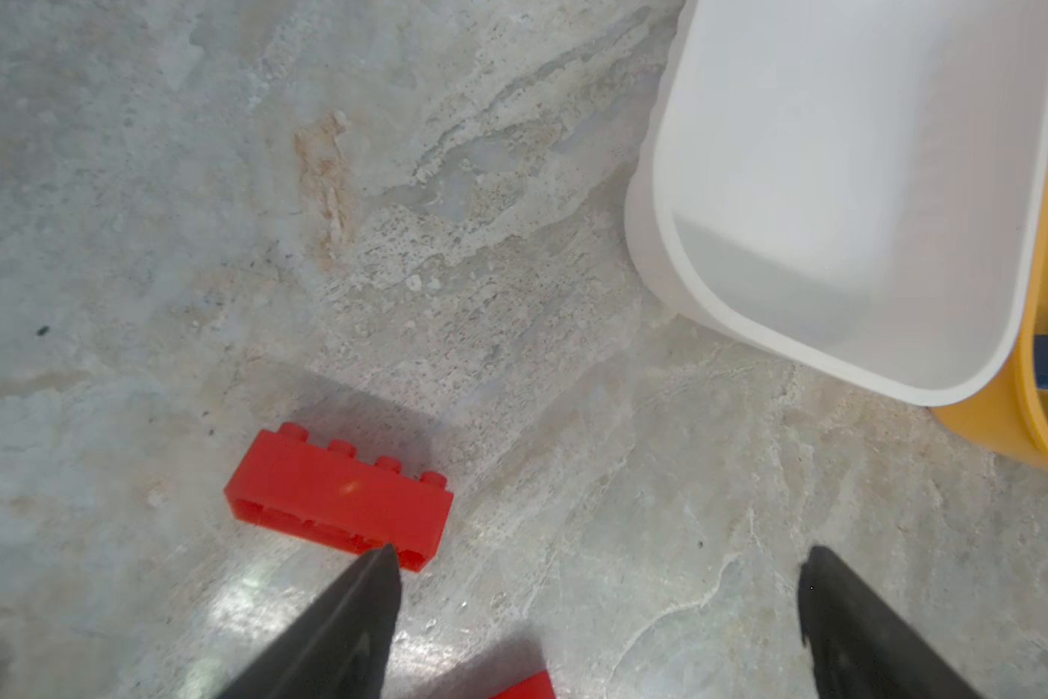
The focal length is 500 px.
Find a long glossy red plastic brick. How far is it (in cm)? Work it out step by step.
Location: (304, 491)
Endpoints: (240, 464), (445, 524)
Span in the image = √((445 - 240)² + (524 - 464)²) = 214 px
Physical span ≈ 6.4 cm
Distance = focal length · physical span / span in the image = 500 · 6.4 / 214 = 15.0 cm
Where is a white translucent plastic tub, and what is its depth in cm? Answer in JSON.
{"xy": [836, 186], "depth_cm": 25.2}
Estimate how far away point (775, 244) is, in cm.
24.0
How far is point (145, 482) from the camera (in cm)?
16.9
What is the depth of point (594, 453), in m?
0.213
